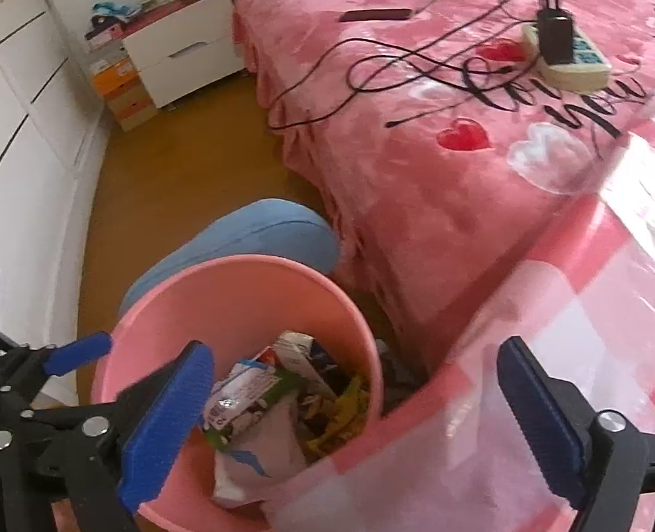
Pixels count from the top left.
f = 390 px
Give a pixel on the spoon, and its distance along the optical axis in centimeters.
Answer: no spoon in view
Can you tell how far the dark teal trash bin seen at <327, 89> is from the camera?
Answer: not in frame
Tell me the distance from the camera to the bin seen at <125, 364>.
Answer: 27.6 cm
